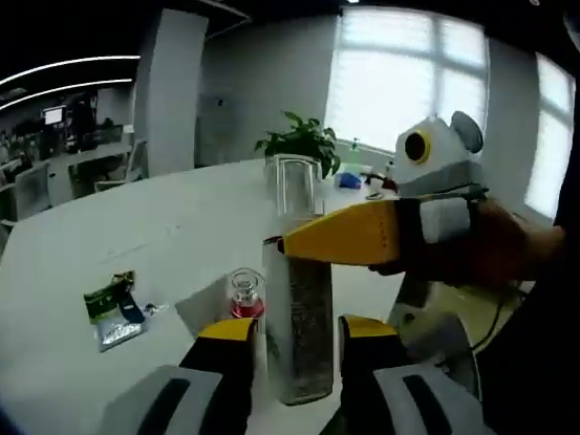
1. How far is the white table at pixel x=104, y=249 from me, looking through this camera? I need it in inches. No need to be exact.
18 in
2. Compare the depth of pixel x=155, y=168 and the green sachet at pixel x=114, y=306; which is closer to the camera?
the green sachet at pixel x=114, y=306
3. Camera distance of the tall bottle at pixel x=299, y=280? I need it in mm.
101 mm
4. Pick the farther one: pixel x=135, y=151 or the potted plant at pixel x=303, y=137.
pixel x=135, y=151
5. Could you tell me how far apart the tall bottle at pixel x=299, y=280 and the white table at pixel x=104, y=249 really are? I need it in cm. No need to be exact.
62 cm
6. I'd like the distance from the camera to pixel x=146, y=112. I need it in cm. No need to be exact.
215 cm
